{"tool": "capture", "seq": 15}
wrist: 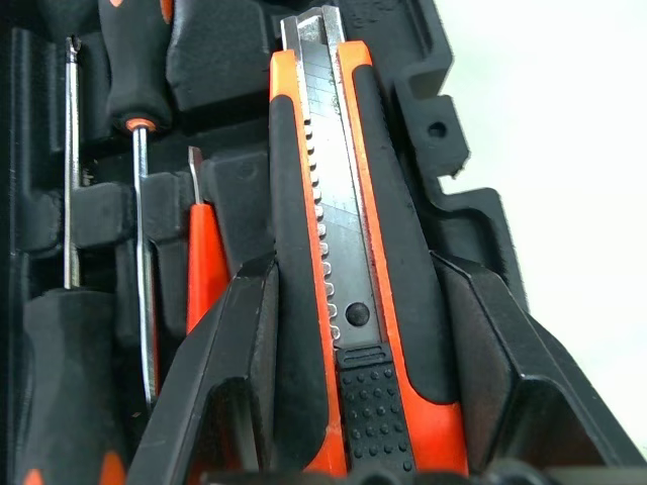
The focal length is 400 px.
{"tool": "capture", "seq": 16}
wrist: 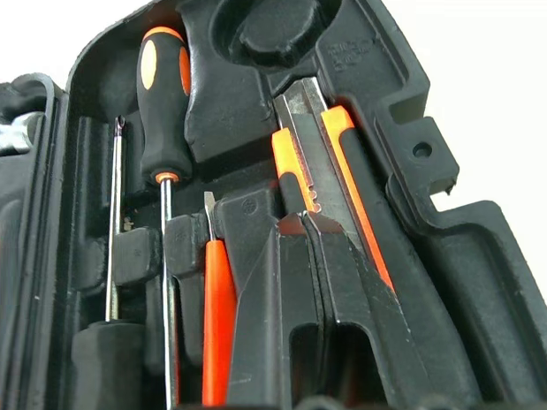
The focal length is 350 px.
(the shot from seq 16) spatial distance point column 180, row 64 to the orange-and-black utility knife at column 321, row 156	8.5 centimetres
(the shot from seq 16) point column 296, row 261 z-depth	7.0 centimetres
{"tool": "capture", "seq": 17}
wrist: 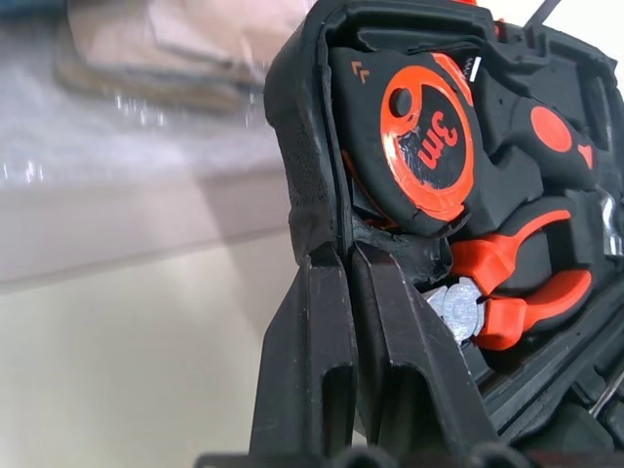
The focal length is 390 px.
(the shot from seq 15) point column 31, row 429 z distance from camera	10.0 centimetres
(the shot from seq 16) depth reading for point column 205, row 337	10.3 centimetres
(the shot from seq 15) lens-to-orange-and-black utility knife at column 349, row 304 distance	8.4 centimetres
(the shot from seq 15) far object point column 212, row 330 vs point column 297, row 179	Point column 297, row 179
